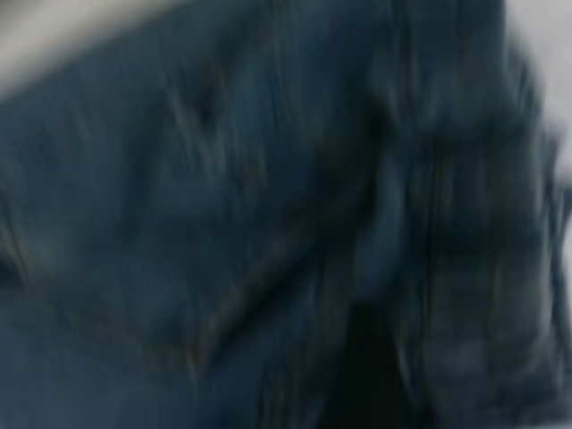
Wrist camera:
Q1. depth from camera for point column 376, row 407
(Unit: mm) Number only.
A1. 84

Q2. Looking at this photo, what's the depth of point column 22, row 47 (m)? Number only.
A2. 0.291

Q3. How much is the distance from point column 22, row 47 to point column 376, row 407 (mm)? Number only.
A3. 285

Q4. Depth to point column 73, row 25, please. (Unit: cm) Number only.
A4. 29.7

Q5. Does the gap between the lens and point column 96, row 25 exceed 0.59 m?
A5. No.

